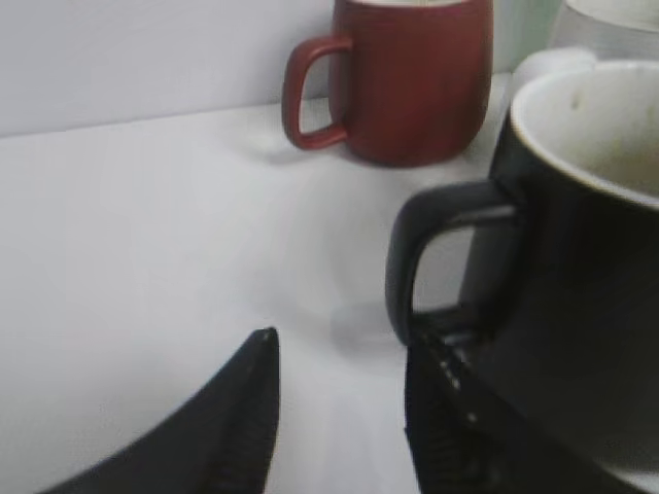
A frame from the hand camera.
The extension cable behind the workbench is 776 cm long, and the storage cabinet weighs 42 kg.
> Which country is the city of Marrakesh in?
Marrakesh is in Morocco.
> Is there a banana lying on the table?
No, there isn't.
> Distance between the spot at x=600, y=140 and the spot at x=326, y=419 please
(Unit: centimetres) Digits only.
12.2
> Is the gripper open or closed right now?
The gripper is open, with a gap between its two fingers.
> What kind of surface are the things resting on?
A smooth white surface.
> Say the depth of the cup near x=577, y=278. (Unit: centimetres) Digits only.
11.8
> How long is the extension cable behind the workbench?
776 cm.
